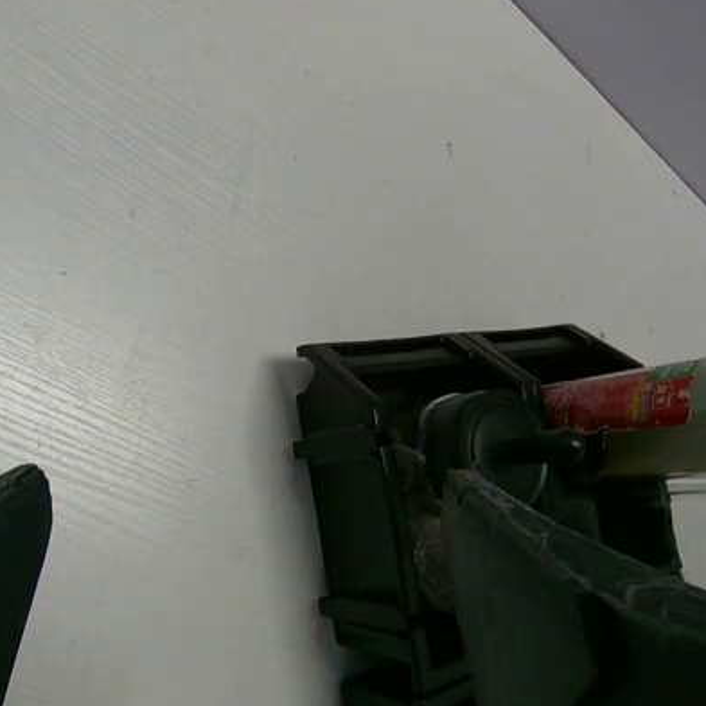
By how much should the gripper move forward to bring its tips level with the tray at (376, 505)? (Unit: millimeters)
100

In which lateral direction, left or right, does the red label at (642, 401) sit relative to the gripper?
right

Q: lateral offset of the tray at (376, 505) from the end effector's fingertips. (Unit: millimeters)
right by 58

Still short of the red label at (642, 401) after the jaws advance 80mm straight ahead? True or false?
true

